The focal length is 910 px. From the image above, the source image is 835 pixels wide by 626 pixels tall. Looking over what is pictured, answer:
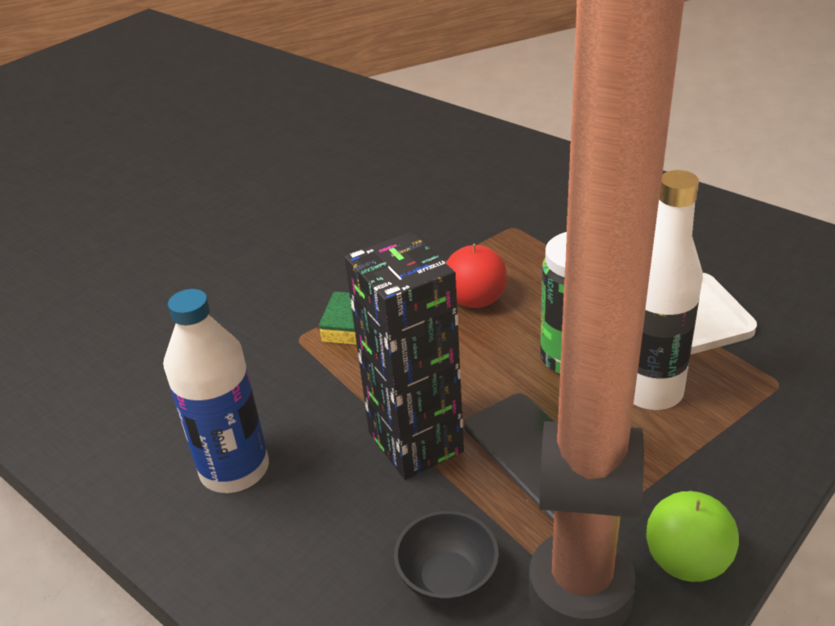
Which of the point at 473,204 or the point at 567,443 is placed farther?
the point at 473,204

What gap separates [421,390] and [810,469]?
34.6cm

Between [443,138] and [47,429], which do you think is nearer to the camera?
[47,429]

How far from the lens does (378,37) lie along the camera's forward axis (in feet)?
10.347

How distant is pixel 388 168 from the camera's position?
4.077 ft

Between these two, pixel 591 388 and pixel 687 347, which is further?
pixel 687 347

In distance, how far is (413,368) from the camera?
28.91 inches

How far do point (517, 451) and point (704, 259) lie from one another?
372 mm

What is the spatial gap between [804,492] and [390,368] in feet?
1.204

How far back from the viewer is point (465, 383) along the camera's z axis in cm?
89.8

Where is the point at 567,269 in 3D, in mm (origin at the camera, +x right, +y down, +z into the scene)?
(81, -24, 493)

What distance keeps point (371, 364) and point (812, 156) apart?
7.322 feet

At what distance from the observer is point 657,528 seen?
689 millimetres

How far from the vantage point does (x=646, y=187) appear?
0.437 metres

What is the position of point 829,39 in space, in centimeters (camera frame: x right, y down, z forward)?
(146.1, -97.0, 321.9)

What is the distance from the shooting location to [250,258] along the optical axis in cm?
109.3

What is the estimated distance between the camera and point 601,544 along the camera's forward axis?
62.7 centimetres
